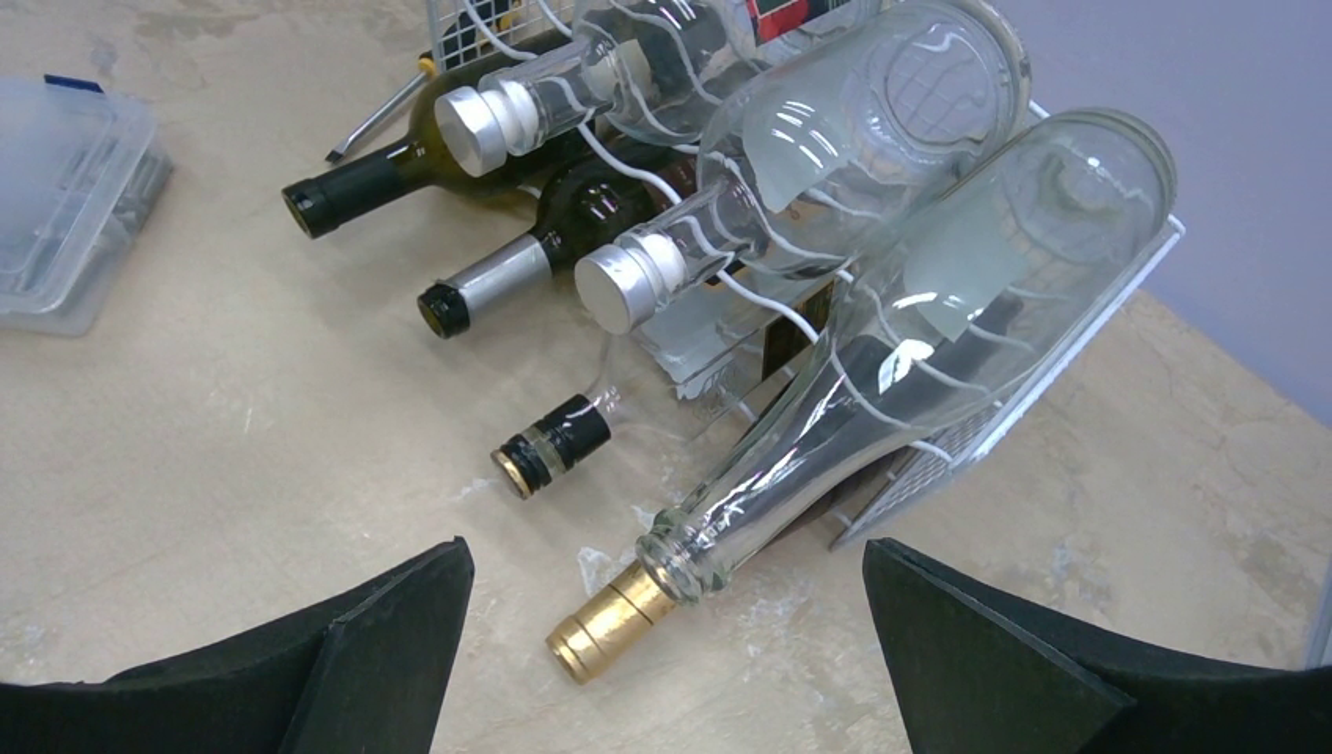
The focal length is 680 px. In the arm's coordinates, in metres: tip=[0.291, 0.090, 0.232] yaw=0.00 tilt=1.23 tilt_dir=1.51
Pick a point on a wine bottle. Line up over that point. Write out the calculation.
Wine bottle: at (599, 203)
Spot straight below the gripper: (592, 652)
Gap right in the picture ≈ -0.011 m
Gap up in the picture ≈ 0.233 m
Picture right, in the arm's axes = (cos(yaw), sin(yaw)) = (cos(0.00), sin(0.00)) = (1.000, 0.000)
Picture up, in the arm's axes = (-sin(yaw), cos(yaw)) = (0.000, 1.000)
Move = gap right · picture right + gap up · picture up = -0.011 · (1.000, 0.000) + 0.233 · (0.000, 1.000) = (-0.011, 0.233) m
Goal = tip + move = (0.291, 0.090) + (-0.011, 0.233) = (0.280, 0.323) m
Length of the move = √((-0.011)² + 0.233²) = 0.233 m
Lined up before moving (within 0.02 m)? 0.233 ≥ 0.02, so no
